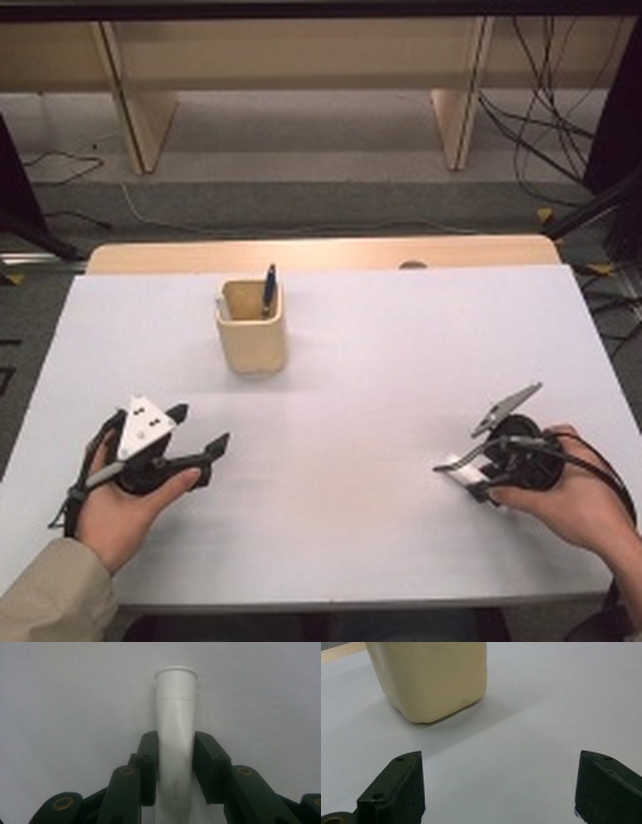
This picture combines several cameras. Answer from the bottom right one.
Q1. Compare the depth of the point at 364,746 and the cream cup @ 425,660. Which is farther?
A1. The point at 364,746

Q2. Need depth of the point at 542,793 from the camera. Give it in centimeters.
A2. 17.5 centimeters

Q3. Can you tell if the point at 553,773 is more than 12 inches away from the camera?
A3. No

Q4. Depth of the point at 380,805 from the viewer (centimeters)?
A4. 6.6 centimeters

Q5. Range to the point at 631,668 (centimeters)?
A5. 29.2 centimeters

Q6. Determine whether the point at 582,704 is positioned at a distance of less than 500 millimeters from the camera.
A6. Yes

